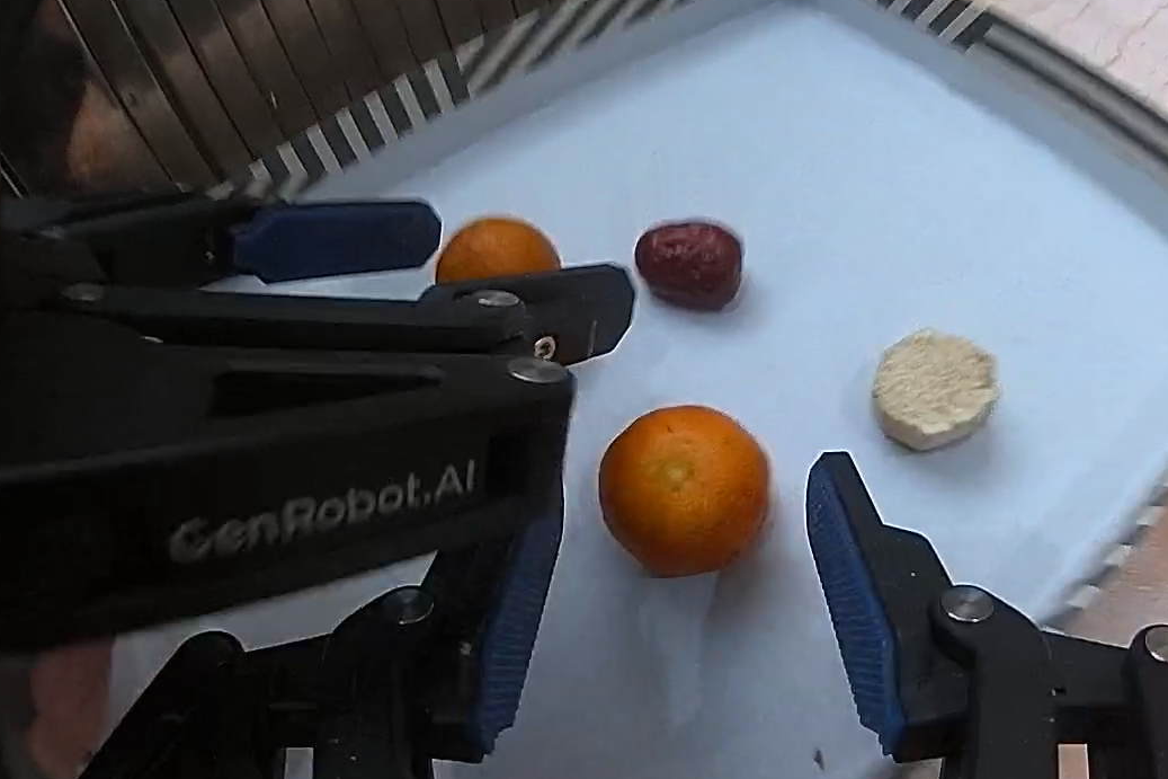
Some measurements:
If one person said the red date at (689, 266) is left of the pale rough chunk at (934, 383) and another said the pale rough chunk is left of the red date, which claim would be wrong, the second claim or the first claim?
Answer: The second claim.
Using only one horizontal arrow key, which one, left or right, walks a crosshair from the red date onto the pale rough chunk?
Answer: Right.
